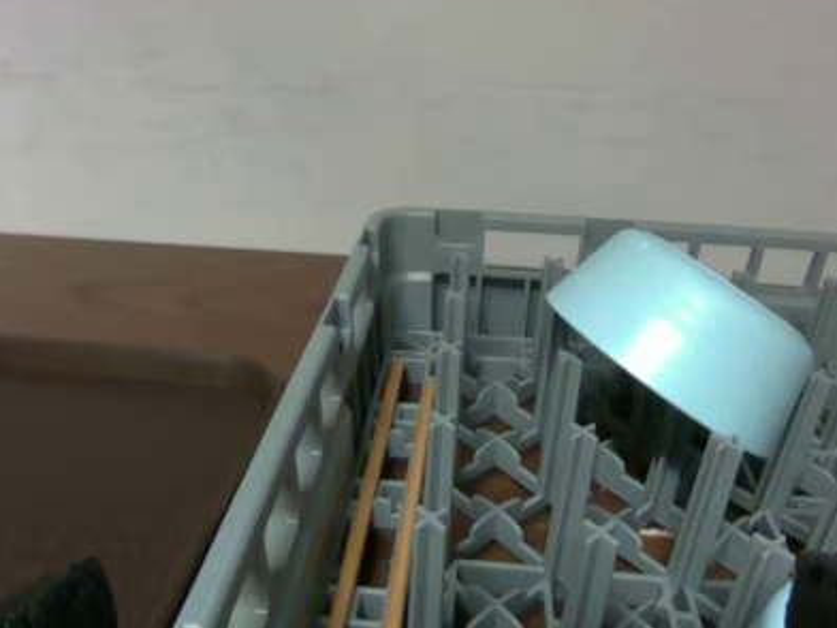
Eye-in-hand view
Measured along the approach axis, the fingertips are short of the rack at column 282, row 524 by 112 millimeters.
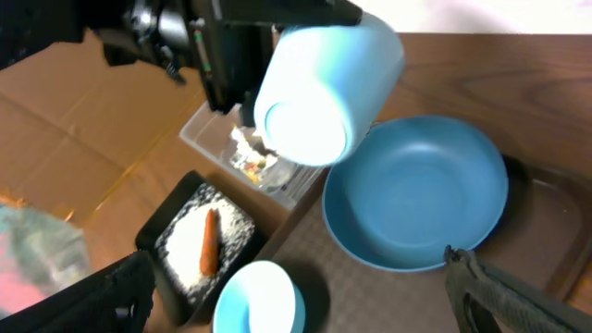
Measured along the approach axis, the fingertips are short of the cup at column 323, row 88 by 74 millimeters.
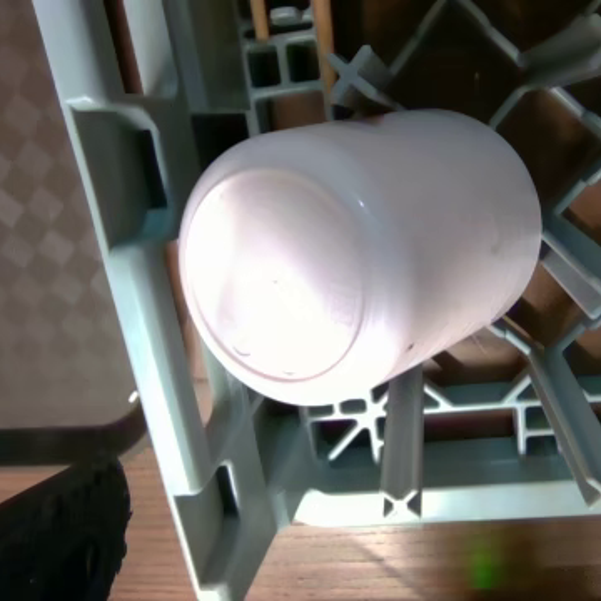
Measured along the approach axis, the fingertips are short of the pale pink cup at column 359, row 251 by 21 millimeters.
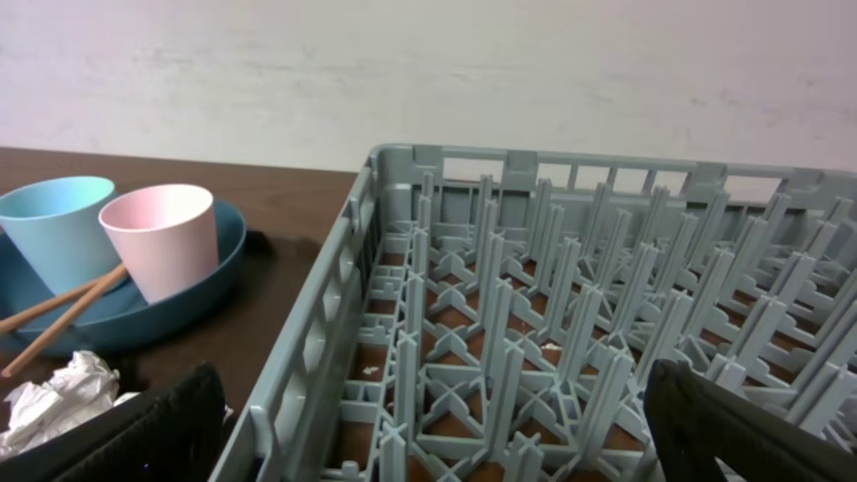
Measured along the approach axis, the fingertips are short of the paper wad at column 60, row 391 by 111 millimeters.
